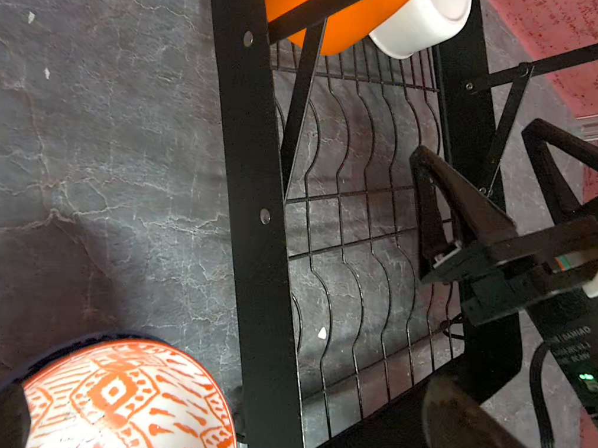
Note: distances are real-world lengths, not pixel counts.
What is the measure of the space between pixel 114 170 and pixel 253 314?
0.114m

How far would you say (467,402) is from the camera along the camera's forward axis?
0.093m

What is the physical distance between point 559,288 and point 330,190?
0.170 m

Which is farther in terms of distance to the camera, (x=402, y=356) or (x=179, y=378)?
(x=402, y=356)

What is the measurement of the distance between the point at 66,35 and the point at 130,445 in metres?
0.207

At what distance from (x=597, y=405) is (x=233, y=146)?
221 millimetres

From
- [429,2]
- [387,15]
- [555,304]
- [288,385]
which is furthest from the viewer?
[429,2]

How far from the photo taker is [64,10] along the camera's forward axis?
0.642ft

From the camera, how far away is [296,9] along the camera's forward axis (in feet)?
0.638

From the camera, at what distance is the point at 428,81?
0.450 metres

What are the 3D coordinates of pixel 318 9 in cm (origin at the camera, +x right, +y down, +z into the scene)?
(0.9, -9.7, 18.6)

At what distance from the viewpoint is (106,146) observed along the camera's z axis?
8.44 inches

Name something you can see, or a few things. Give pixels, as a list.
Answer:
- black wire dish rack [247,131]

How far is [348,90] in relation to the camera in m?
0.368

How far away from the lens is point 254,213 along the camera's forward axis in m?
0.228

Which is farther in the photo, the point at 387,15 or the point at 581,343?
the point at 387,15

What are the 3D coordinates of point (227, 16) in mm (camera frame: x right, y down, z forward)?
(-44, -120, 229)

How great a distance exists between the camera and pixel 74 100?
201 mm
